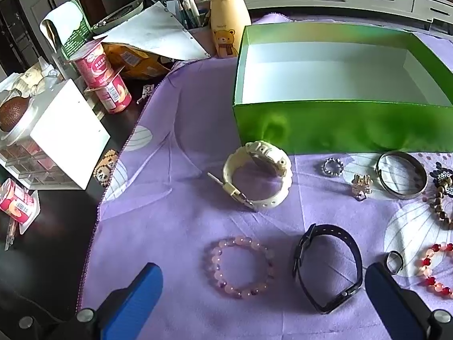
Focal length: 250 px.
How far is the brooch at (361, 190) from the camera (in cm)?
24.0
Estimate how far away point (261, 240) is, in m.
0.215
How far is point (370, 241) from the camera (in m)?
0.204
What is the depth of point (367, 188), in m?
0.221
